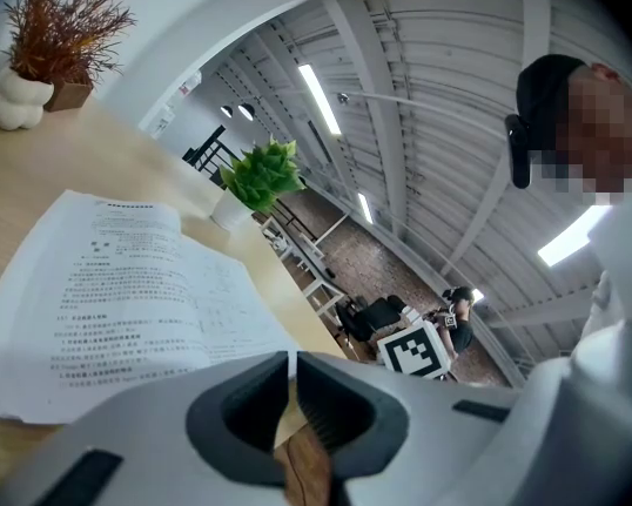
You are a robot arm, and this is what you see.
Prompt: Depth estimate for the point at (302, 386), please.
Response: 9 centimetres

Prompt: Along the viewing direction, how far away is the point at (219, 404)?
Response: 5 centimetres

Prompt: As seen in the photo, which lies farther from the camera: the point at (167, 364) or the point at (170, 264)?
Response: the point at (170, 264)

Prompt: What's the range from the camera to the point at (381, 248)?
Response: 461 centimetres

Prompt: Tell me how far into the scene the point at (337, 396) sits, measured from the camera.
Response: 7 centimetres

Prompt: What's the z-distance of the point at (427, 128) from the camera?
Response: 191 centimetres

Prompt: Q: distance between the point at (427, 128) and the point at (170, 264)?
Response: 290 centimetres

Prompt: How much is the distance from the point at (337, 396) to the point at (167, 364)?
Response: 11 centimetres

